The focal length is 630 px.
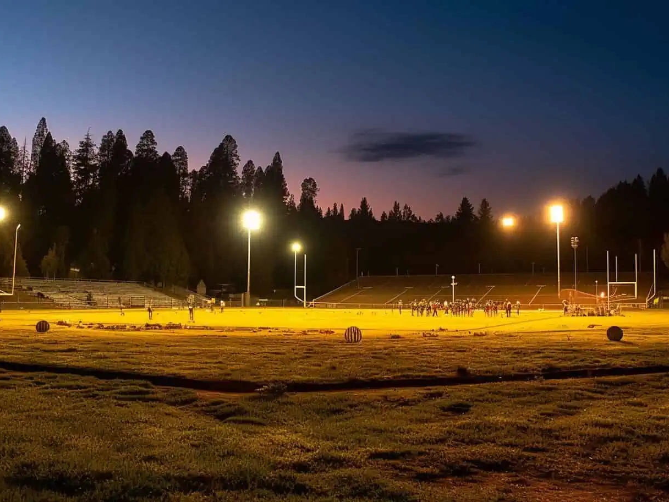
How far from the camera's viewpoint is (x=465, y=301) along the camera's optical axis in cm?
5330

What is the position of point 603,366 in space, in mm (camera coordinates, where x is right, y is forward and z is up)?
(6835, 16156, -2942)

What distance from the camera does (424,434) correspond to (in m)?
9.33

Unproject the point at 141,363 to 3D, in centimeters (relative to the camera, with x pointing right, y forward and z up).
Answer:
(-506, 1645, -293)

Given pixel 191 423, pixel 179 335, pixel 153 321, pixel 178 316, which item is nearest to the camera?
pixel 191 423

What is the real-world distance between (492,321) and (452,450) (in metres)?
33.3

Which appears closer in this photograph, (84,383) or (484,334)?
(84,383)

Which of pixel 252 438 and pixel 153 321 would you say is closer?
pixel 252 438

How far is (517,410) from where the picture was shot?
1103 centimetres

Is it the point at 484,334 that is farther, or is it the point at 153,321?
the point at 153,321

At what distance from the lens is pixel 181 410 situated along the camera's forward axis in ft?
36.7

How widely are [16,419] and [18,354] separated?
29.3 ft

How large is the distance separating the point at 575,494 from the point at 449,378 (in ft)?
24.6

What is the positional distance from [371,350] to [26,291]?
184 ft

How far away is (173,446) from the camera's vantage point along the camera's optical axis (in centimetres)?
844

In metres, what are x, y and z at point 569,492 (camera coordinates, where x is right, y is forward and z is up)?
(2.58, 6.98, -2.65)

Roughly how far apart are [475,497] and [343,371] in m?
8.48

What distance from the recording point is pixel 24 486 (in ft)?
21.8

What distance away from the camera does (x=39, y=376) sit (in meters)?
14.6

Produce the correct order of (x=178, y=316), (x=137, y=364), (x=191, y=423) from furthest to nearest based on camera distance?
(x=178, y=316), (x=137, y=364), (x=191, y=423)

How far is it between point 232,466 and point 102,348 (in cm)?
1370

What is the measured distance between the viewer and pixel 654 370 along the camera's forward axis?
630 inches

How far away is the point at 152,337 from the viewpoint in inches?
972
